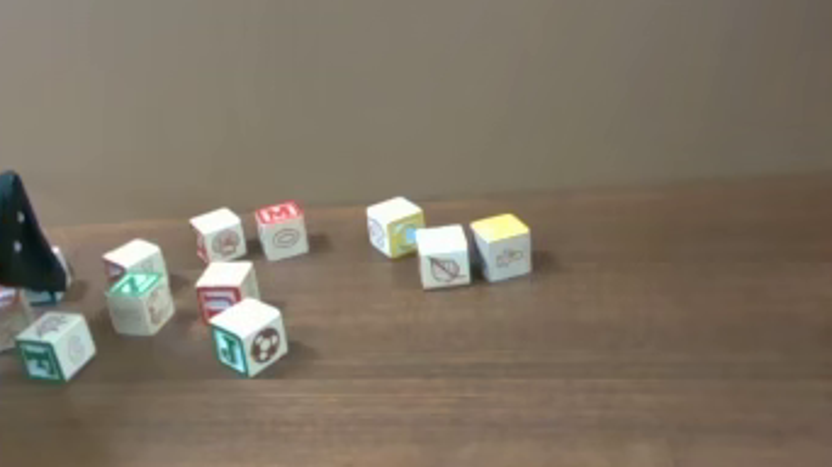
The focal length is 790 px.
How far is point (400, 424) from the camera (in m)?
0.392
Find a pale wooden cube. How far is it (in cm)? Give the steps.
Position in the image: (246, 327)
Edges: (216, 354), (282, 321)
Size in the image = sqrt((282 - 216)^2 + (354 - 321)^2) = 74 px
Physical size ≈ 4.3 cm
Depth = focal length * physical size / size in the image = 790 * 4.3 / 74 = 45.9 cm
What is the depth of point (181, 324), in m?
0.508
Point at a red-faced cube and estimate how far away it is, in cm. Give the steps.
Position in the image: (225, 283)
Edges: (199, 297), (252, 273)
Size in the image = sqrt((252 - 199)^2 + (297 - 273)^2) = 58 px
Physical size ≈ 3.6 cm
Depth = focal length * physical size / size in the image = 790 * 3.6 / 58 = 49.0 cm
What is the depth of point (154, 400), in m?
0.439
